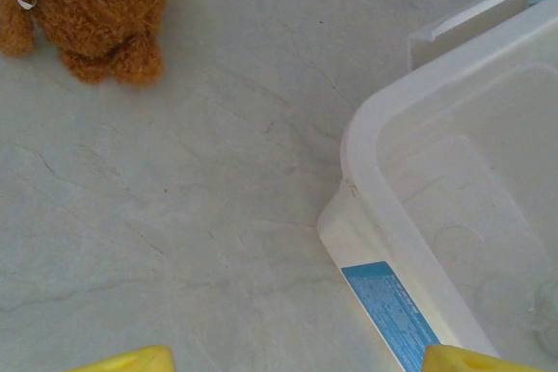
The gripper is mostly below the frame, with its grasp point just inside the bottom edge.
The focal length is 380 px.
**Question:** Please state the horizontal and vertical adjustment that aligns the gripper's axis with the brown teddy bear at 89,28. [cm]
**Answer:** left: 14.3 cm and up: 8.0 cm

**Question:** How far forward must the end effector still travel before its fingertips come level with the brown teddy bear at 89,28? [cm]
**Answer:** 22.5 cm

